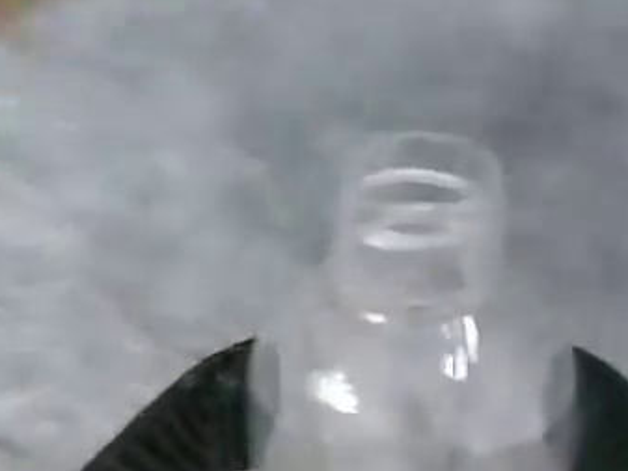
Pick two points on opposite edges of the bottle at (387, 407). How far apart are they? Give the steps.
True span ≈ 4.6 cm
Endpoints: (252, 407), (573, 407)
Span in pixels = 573 − 252 = 321 px
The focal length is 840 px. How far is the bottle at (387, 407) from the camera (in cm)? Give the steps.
Depth = focal length × true span / span in pixels = 840 × 4.6 / 321 = 12.0 cm
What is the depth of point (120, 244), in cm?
13.6
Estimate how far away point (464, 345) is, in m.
0.130
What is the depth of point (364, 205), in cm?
12.7
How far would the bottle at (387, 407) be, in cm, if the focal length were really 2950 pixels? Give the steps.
Depth = focal length × true span / span in pixels = 2950 × 4.6 / 321 = 42.3 cm
